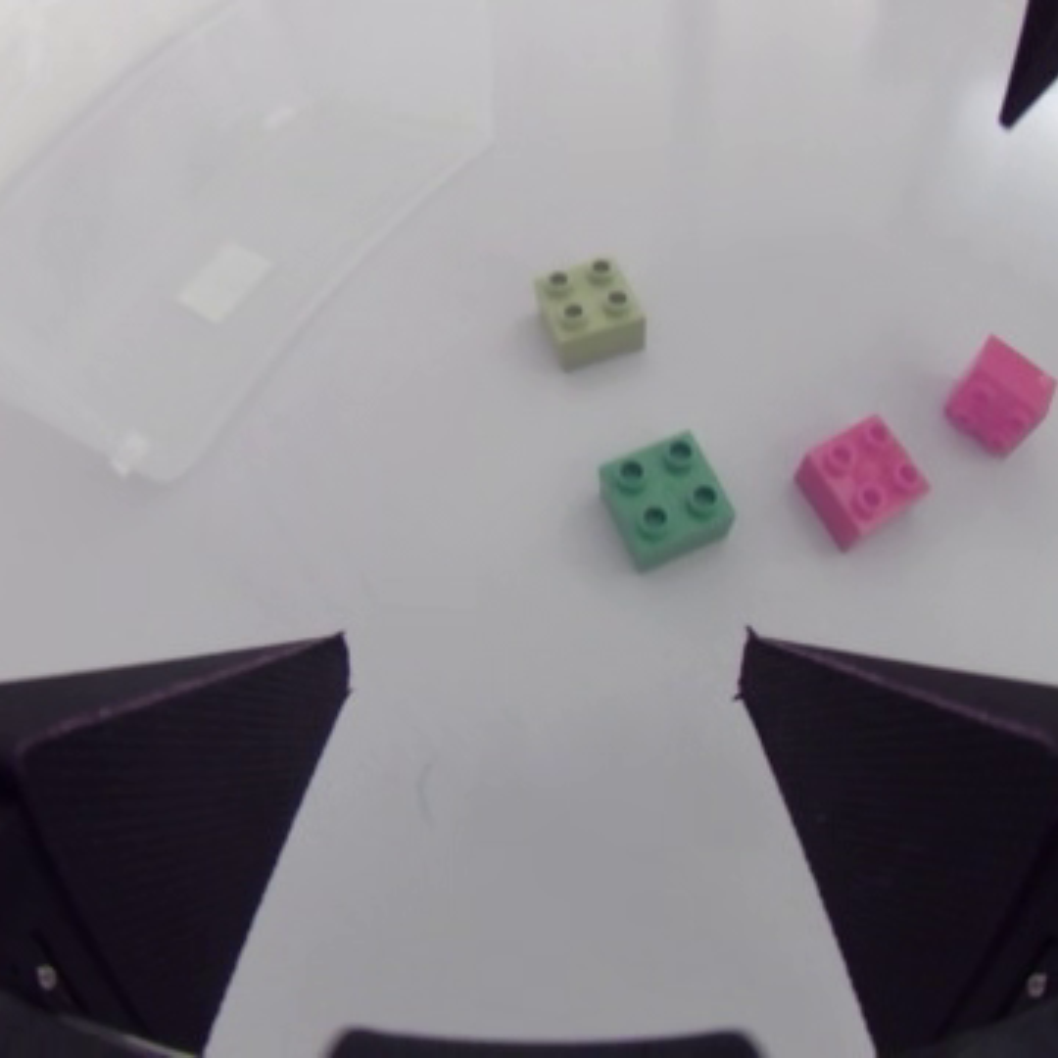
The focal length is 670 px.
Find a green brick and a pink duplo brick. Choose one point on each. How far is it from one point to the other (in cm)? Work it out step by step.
Green brick: at (665, 498), depth ≈ 19.3 cm
Pink duplo brick: at (859, 480), depth ≈ 19.0 cm
Difference in the image plane ≈ 6.2 cm
Depth difference = 19.3 - 19.0 = 0.3 cm
Distance = √(difference in the image plane² + depth difference²) = √(6.2² + 0.3²) = 6.2 cm
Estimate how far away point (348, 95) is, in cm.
33.6
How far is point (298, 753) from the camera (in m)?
0.088
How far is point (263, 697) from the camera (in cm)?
7.9
